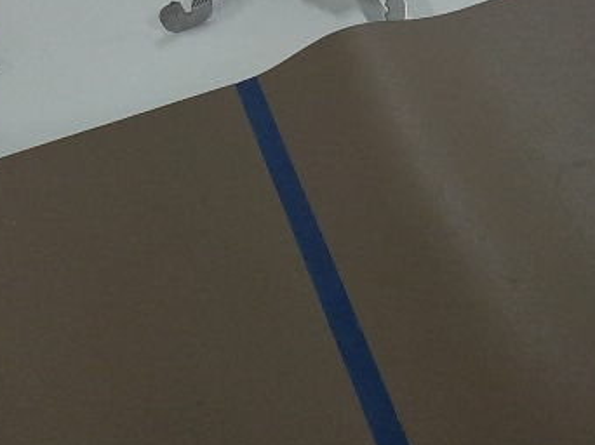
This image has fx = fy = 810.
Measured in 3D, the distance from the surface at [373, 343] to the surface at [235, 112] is 12 cm.
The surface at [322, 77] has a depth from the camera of 35 cm.
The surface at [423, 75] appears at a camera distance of 34 cm.
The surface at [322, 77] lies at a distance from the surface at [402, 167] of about 6 cm.
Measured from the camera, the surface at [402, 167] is 32 cm away.
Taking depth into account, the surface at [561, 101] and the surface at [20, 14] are 38 cm apart.
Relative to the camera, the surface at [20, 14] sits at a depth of 55 cm.
